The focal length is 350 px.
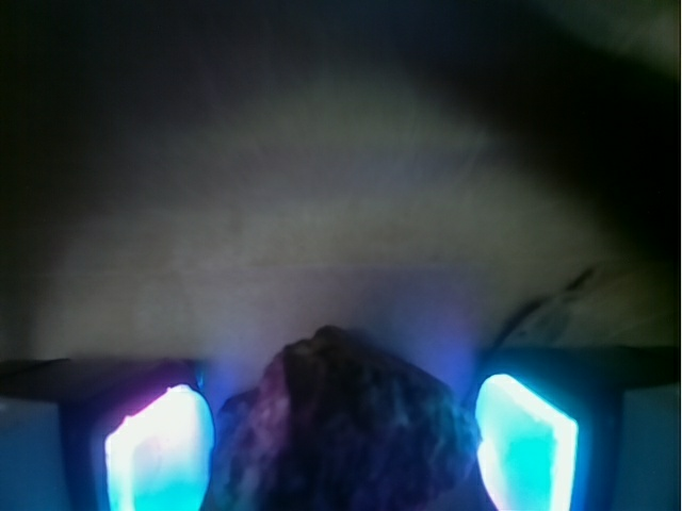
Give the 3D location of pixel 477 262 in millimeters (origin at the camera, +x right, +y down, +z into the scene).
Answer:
(42, 0, 94)

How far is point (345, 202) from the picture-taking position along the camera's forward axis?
0.093m

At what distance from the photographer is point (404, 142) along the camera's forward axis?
9.1 centimetres

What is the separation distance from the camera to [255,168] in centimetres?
9.2

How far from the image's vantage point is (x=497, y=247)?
0.310ft

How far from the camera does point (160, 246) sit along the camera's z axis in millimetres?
94

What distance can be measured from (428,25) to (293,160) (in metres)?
0.049

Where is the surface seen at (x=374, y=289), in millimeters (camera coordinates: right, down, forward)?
(13, 8, 94)

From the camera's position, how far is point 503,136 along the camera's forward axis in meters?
0.091

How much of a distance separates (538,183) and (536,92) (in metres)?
0.024

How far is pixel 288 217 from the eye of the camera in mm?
94

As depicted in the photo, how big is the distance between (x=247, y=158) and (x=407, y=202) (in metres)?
0.044

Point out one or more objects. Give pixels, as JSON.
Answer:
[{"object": "rock", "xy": [345, 426]}]

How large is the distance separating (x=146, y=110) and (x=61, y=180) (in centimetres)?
3.0

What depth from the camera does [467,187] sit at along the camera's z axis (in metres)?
0.093
